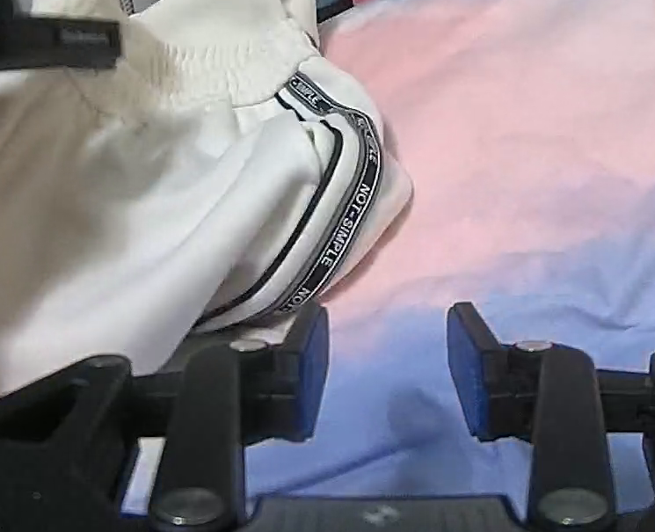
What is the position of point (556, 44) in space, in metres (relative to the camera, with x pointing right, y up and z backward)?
(0.143, 0.137, -0.377)

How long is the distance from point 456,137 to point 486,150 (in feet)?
0.09

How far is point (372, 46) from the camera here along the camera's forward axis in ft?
1.63

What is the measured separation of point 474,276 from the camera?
274mm

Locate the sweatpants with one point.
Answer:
(160, 188)

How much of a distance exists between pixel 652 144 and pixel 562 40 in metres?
0.13

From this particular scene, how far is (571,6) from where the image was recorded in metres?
0.40

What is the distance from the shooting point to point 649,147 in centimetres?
27.8

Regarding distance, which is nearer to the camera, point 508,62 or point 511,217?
point 511,217

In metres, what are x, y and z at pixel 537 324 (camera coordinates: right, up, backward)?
(0.078, -0.023, -0.238)

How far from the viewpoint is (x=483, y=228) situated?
0.965ft

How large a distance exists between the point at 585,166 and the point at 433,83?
153 millimetres

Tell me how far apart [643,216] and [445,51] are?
0.771 ft

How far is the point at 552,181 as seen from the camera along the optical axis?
29.4 centimetres

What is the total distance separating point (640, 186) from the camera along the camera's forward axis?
264 millimetres

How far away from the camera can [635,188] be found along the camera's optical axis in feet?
0.87
